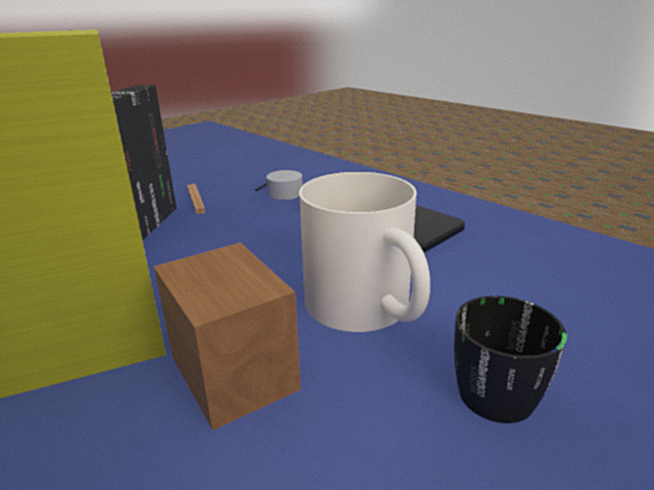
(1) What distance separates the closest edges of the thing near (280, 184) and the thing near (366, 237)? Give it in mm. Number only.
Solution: 175
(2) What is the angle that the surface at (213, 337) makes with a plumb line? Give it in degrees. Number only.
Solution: 0
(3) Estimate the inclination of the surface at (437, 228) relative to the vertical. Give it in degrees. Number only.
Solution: 90
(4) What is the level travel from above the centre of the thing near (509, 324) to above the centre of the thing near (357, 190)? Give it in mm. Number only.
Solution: 120
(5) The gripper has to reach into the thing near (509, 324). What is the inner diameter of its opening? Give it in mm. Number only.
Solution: 49
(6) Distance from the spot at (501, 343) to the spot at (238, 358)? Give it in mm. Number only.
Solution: 148
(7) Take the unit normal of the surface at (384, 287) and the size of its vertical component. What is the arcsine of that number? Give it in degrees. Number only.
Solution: 0
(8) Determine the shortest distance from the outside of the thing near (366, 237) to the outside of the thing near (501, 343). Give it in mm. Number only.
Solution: 21
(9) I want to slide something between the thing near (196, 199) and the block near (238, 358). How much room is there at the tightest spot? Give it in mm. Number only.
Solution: 216
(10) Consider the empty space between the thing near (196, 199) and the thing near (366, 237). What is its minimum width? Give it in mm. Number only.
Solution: 187
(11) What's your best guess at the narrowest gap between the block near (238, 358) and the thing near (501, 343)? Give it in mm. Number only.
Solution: 82
